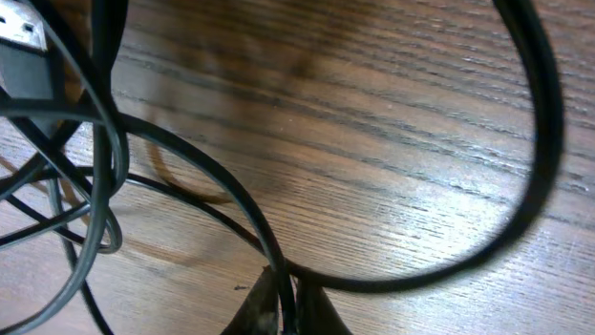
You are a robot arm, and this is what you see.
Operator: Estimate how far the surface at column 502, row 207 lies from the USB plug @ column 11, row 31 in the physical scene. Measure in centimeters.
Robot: 15.4 cm
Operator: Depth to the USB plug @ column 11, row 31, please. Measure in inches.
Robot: 3.4 in
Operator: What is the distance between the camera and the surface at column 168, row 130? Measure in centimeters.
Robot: 10.2 cm
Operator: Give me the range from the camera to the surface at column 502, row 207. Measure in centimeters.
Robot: 9.5 cm
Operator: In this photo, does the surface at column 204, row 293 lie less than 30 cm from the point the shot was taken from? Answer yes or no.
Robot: Yes
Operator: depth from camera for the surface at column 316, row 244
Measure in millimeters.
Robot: 118 mm
